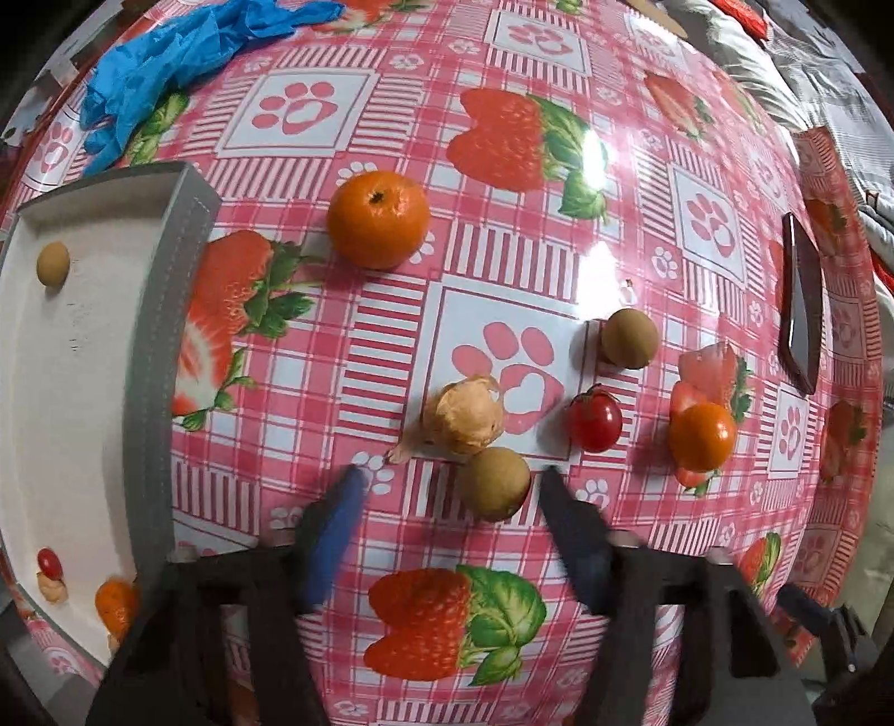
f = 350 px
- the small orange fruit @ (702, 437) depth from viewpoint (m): 0.123
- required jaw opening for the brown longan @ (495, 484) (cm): 2.7
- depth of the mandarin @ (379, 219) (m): 0.103
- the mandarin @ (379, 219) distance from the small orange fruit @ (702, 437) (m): 0.158
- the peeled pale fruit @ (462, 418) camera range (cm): 11.2
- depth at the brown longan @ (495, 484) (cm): 11.2
